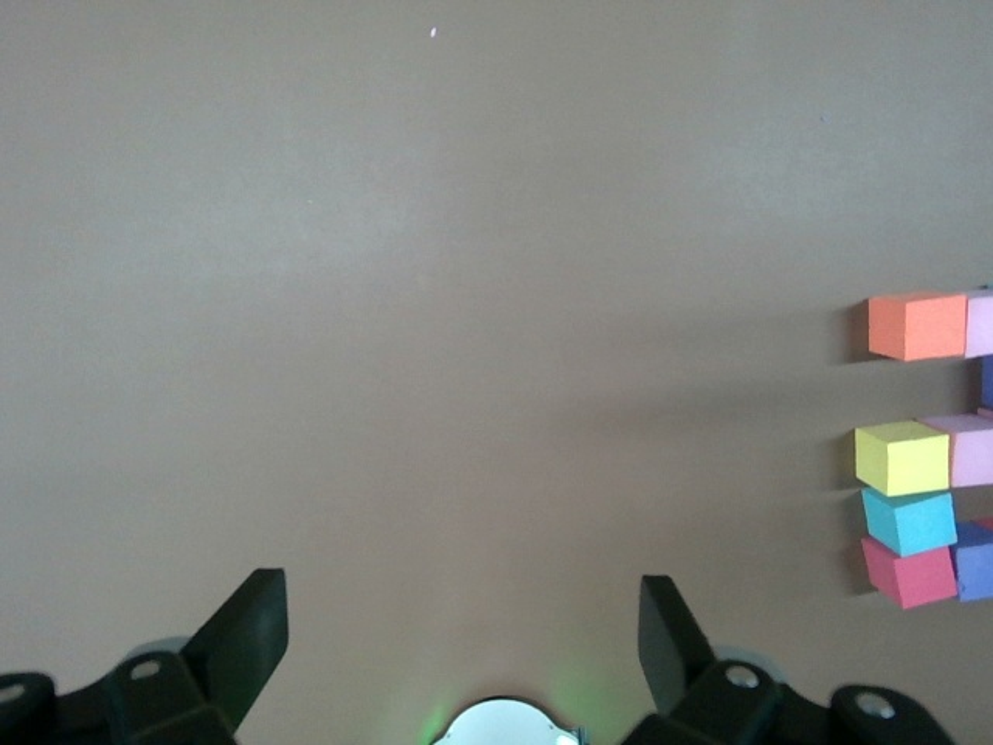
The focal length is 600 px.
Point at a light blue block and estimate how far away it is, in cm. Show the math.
Pixel: (916, 523)
Opposite edges: (907, 555), (911, 496)
Size in the image = √((911 - 907)² + (555 - 496)²) = 59 px
True size ≈ 6.5 cm
Depth = focal length · true size / size in the image = 600 · 6.5 / 59 = 66.1 cm
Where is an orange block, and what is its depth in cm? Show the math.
Pixel: (916, 325)
Opposite edges: (918, 292), (918, 359)
Size in the image = 359 - 292 = 67 px
True size ≈ 6.7 cm
Depth = focal length · true size / size in the image = 600 · 6.7 / 67 = 60.0 cm
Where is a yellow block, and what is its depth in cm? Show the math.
Pixel: (902, 457)
Opposite edges: (902, 422), (902, 494)
Size in the image = 494 - 422 = 72 px
True size ≈ 8.0 cm
Depth = focal length · true size / size in the image = 600 · 8.0 / 72 = 66.7 cm
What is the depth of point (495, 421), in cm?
66.8
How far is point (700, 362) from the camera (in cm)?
65.8
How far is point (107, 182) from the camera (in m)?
0.616
